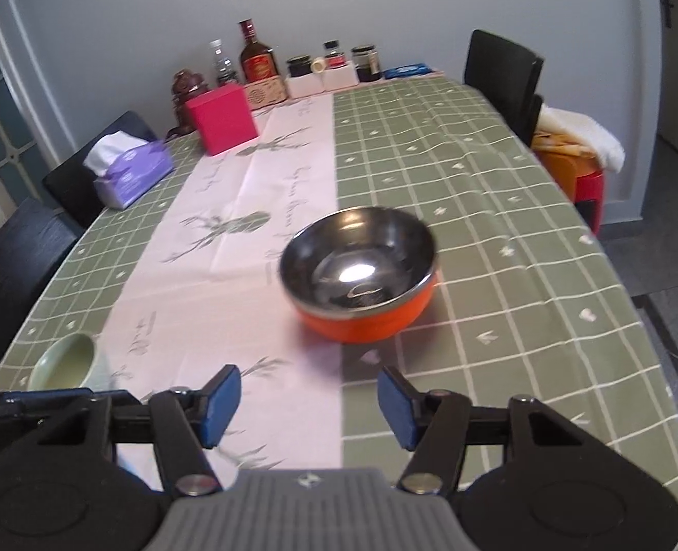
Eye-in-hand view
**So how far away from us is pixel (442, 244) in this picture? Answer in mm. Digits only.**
401

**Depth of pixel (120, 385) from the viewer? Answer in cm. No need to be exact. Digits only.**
34

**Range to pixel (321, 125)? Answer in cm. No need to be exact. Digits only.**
75

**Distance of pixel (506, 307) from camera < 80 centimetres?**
yes

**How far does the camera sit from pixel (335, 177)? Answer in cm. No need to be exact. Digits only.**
56

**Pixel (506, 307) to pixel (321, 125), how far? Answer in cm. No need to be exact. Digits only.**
57

